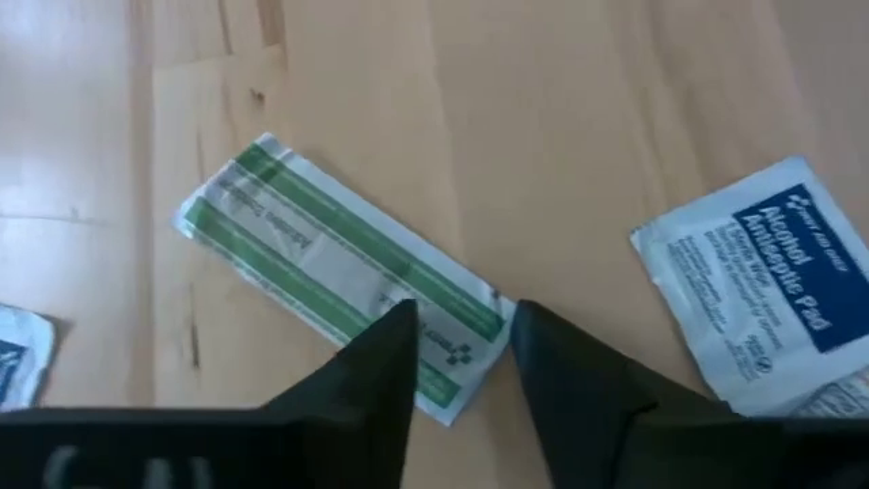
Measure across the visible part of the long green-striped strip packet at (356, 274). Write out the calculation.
True span: about 9.1 cm
Edge pixels: (217, 173), (487, 370)
Span in the image = sqrt((487 - 217)^2 + (370 - 173)^2) = 334 px
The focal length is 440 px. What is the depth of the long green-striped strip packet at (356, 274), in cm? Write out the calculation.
Distance from the camera = focal length * true span / span in the image = 440 * 9.1 / 334 = 12.0 cm
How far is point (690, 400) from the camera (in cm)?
6.2
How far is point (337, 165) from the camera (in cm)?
12.0
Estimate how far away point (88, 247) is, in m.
0.125
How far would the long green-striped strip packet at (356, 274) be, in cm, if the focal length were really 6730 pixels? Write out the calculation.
Distance from the camera = focal length * true span / span in the image = 6730 * 9.1 / 334 = 183.4 cm
